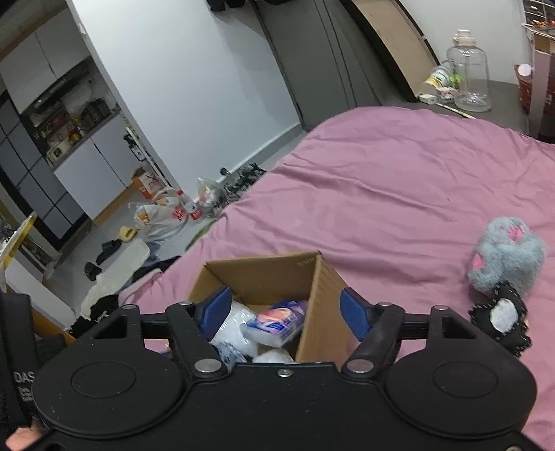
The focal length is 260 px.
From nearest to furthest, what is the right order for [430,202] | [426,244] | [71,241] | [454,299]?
[454,299] < [426,244] < [430,202] < [71,241]

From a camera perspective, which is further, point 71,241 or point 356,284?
point 71,241

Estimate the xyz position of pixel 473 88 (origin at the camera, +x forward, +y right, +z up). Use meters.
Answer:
(0.459, 0.485, 0.361)

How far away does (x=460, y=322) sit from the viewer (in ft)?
0.234

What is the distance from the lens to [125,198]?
81.19 inches

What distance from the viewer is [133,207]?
1.265 meters

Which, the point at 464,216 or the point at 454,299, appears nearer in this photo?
the point at 454,299

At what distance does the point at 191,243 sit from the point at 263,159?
66.4 centimetres

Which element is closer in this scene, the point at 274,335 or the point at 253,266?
the point at 274,335

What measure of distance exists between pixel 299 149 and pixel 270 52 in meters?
1.159

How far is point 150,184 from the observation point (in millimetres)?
1614

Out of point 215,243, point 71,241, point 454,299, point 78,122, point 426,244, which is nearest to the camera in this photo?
point 454,299

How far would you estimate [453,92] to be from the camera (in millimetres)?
523

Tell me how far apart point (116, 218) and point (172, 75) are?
143.1 cm

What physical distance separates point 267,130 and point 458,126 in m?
1.266

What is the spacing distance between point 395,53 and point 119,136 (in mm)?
2226

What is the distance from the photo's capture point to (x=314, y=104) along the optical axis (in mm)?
1443

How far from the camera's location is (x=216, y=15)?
100.5cm

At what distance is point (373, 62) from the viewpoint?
1.950 feet

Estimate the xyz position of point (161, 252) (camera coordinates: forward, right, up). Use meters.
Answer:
(1.295, -0.673, -0.128)

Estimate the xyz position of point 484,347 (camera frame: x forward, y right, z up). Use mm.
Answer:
(52, 57, -34)

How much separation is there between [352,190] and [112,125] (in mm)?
2297

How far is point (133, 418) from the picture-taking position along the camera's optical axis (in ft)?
0.111
